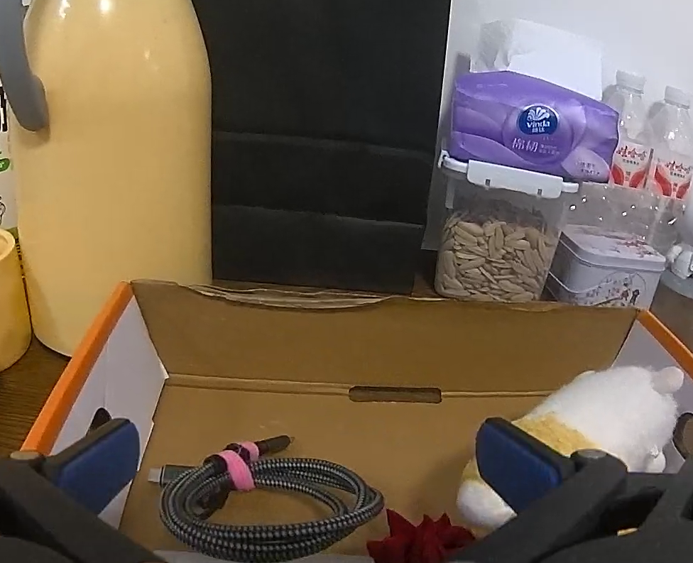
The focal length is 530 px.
How far away does the seed jar at <498, 251> sit from the point where this was shot?
[A] 80.4 centimeters [B] 12.5 centimeters [C] 23.2 centimeters [D] 43.2 centimeters
Answer:
D
What distance separates the cardboard box at <384, 336> from the camera?
[A] 19.6 centimeters [B] 30.8 centimeters
Answer:
B
For this image, determine the depth of the thermos jug at <114, 138>.
[A] 98.1 centimeters [B] 27.2 centimeters [C] 51.6 centimeters
Answer:
B
20 centimeters: is point <224, 121> farther than that from the camera?
[A] No [B] Yes
Answer:
B
how far between the plush toy at <583, 429> and the seed jar at <498, 251>
[A] 13.4 centimeters [B] 25.3 centimeters [C] 7.1 centimeters [D] 47.8 centimeters
Answer:
B
Estimate how far from the lens the tin at <608, 272> is.
[A] 44.4 centimeters [B] 22.7 centimeters
Answer:
A
Of the plush toy at <583, 429> and point <385, 422>, which is a longer way from the camera?
[A] the plush toy at <583, 429> [B] point <385, 422>
Answer:
B
